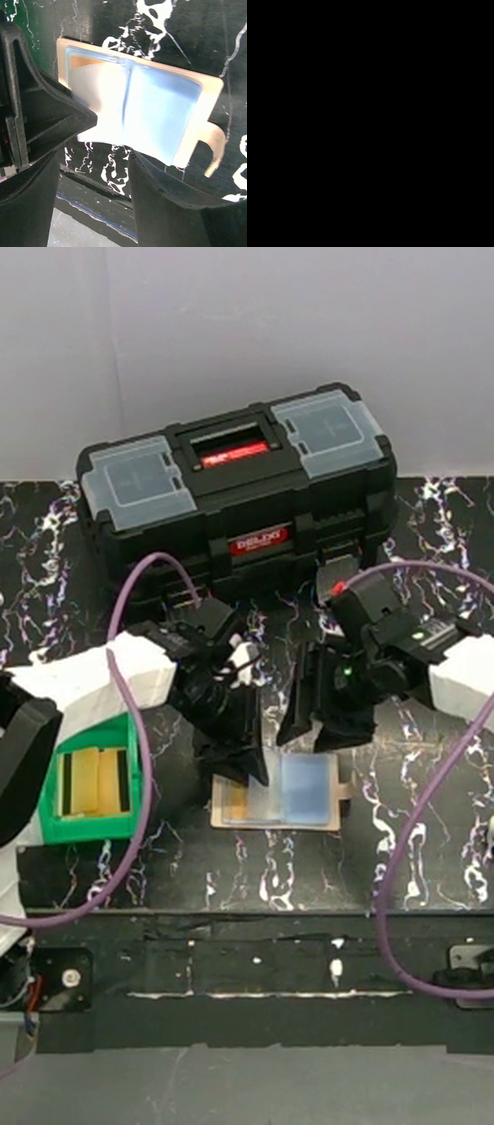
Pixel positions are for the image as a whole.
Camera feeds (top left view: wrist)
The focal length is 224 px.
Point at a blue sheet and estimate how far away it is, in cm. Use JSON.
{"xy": [155, 114], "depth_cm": 20.9}
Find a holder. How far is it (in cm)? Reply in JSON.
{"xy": [206, 87], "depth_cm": 17.9}
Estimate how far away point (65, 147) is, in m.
0.333
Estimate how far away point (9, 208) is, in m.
0.066
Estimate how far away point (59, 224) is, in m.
0.510
